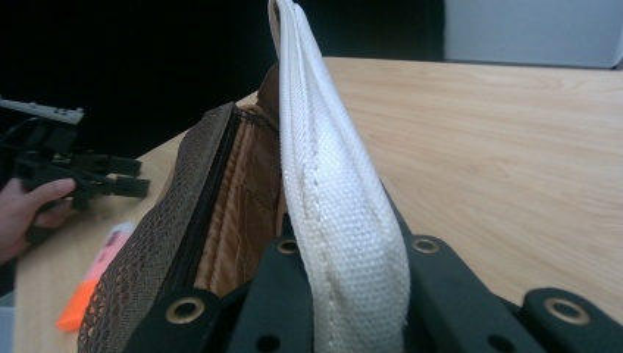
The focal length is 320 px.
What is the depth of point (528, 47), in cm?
150.6
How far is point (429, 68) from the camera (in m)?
0.486
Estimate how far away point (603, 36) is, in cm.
131.0
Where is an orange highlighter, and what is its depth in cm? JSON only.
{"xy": [68, 322], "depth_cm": 26.1}
